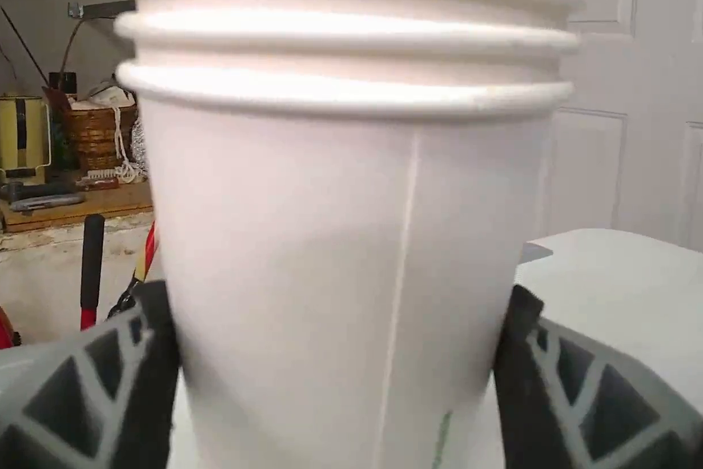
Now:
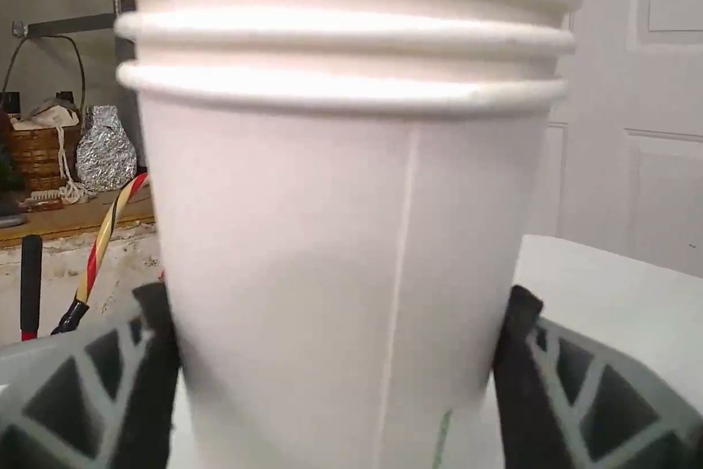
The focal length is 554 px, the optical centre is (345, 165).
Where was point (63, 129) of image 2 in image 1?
[119, 110]
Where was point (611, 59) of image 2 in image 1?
[675, 49]
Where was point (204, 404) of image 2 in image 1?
on the gripper
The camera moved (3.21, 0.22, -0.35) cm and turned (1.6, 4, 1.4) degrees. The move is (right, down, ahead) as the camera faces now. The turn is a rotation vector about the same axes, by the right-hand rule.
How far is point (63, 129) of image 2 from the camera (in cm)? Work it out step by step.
Same point in image 1: (119, 110)
Lens distortion: too large to triangulate
Depth by eye ≈ 128.6 cm
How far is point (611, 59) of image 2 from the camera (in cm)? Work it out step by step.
Same point in image 1: (675, 49)
Lens distortion: too large to triangulate
Depth by eye ≈ 117.5 cm
